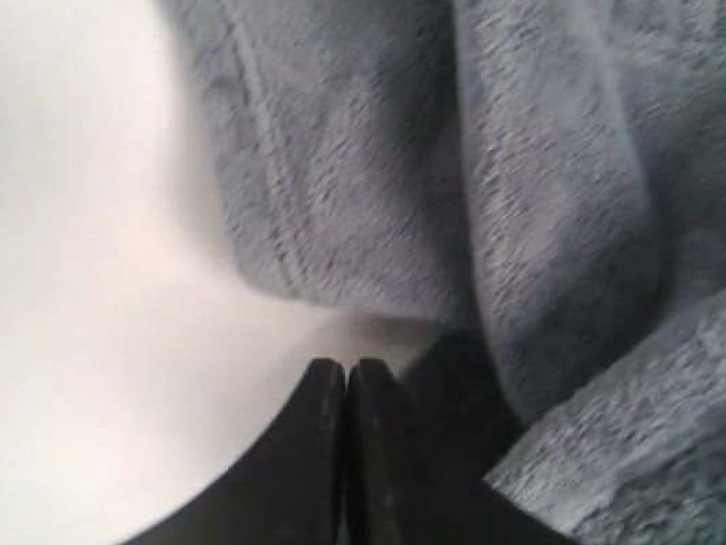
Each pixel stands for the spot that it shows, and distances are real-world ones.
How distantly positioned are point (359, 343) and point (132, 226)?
0.08 m

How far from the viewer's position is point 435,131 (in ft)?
0.60

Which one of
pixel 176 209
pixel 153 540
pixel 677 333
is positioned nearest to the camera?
pixel 153 540

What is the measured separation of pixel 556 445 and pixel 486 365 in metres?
0.06

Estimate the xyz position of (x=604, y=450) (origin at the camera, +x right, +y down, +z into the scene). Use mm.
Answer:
(50, 37, 144)

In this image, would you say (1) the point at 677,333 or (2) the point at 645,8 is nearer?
(1) the point at 677,333

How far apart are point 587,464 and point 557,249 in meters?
0.05

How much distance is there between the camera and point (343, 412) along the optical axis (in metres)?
0.10

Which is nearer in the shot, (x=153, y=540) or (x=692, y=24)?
(x=153, y=540)

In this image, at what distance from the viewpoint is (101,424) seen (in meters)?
0.22

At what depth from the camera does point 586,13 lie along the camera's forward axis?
0.559 ft

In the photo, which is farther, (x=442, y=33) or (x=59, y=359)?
(x=59, y=359)

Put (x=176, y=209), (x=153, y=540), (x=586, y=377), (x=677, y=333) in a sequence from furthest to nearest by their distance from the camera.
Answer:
(x=176, y=209)
(x=586, y=377)
(x=677, y=333)
(x=153, y=540)

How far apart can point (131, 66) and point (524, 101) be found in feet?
0.39

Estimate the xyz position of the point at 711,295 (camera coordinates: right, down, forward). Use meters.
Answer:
(0.081, 0.005, 0.163)

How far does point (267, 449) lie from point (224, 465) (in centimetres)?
14.7

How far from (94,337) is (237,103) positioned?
89 millimetres

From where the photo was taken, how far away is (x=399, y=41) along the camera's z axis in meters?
0.19

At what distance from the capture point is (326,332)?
0.700ft

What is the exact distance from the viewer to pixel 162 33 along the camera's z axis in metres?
0.20

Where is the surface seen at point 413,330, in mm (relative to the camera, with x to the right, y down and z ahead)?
(16, 18, 214)

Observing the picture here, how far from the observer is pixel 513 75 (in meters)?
0.16

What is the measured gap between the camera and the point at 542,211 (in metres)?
0.16
